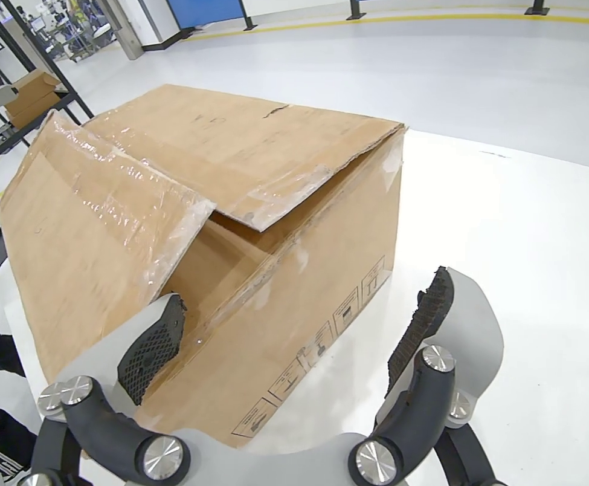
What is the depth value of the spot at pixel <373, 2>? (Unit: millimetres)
2536 millimetres
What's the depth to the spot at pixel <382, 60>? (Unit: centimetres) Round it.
198 centimetres
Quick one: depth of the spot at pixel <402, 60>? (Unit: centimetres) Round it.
191 centimetres
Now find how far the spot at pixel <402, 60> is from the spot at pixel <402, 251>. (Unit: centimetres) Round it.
207 centimetres
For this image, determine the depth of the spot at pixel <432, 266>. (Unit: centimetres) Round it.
30 centimetres
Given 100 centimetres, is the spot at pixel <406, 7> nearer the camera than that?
no
